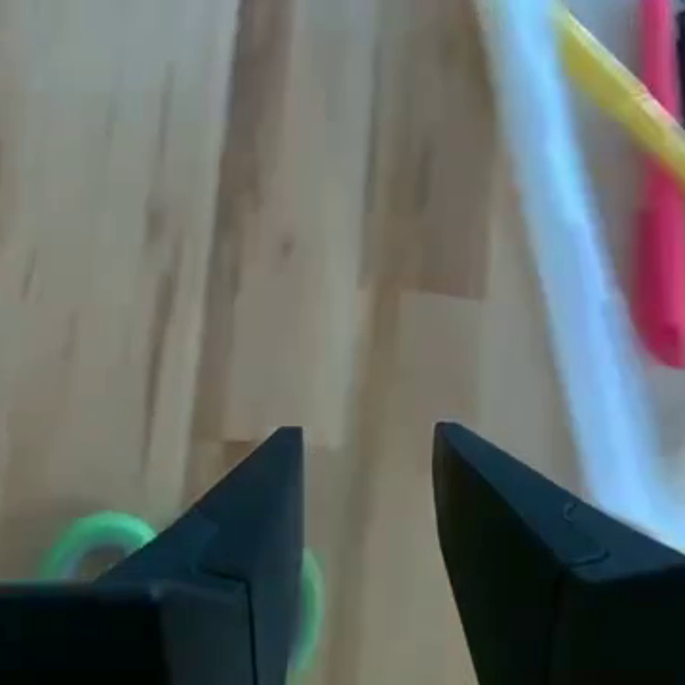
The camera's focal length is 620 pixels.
With image x growing to the right, if the target is the pink marker at <661, 229> and the gripper is at the green-handled scissors at <96, 554>, is the error (target x minus gripper x) positive or negative?

positive

If a tool sweeps the green-handled scissors at <96, 554> leftward in the camera image, does the green-handled scissors at <96, 554> get closer to the pink marker at <661, 229>?

no

